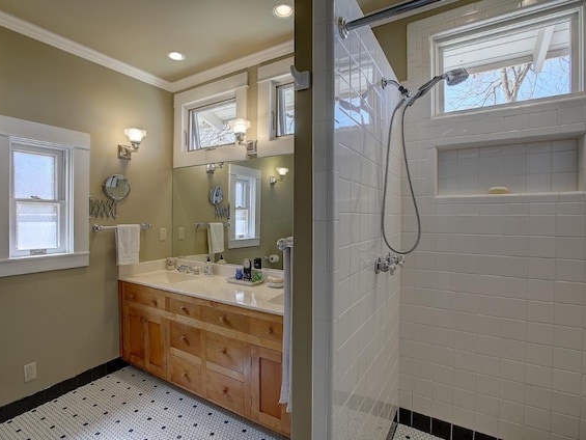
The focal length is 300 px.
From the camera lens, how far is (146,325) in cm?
246

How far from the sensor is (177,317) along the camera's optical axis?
2228mm

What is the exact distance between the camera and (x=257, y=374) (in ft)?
6.00

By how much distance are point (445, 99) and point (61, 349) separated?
327 centimetres

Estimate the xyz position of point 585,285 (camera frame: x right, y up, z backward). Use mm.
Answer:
(1492, -336, -1558)

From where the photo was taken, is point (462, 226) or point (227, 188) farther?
point (227, 188)

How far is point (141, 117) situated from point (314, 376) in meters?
2.76

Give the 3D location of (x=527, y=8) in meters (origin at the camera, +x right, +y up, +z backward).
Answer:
(1.28, 1.15, -1.66)

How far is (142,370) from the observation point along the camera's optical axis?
8.60 ft

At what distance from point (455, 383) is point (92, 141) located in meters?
3.18

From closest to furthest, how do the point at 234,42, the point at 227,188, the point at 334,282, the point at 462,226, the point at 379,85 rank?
the point at 334,282
the point at 379,85
the point at 462,226
the point at 234,42
the point at 227,188

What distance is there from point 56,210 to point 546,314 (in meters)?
3.32

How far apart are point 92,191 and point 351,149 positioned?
228 cm

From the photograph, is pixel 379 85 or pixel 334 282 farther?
pixel 379 85

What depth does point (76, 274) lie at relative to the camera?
2.38 meters

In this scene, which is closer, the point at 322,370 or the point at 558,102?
the point at 322,370

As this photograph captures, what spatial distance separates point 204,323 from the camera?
2.07m

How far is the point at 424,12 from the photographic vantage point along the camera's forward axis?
191cm

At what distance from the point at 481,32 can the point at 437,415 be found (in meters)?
2.35

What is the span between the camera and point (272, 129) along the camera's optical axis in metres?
2.49

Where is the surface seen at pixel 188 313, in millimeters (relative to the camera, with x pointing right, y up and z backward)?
(-756, -676, -2162)

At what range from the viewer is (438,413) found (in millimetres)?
1905

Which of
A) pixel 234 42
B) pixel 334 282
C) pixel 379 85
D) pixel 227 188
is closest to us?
pixel 334 282
